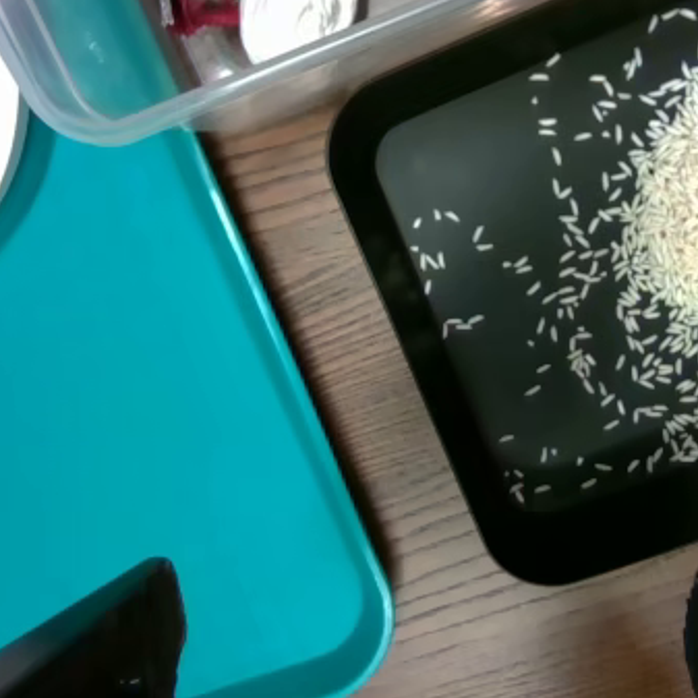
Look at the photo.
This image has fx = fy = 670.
Question: In the tool frame, what's the up-or-down component of the offset to the black tray at (421, 129) from the tool axis in millimetres? Roughly is fine. Format: JSON Count up as positive.
Answer: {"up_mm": 43}

Question: If the gripper were to line up with the teal tray at (48, 425), would it shift left or right? Format: JSON
Answer: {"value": "left"}

Question: My fingers vs the black tray at (421, 129): how far apart, left to right in millimetres? Roughly is fine. Format: JSON Positive means right.
Answer: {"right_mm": -5}

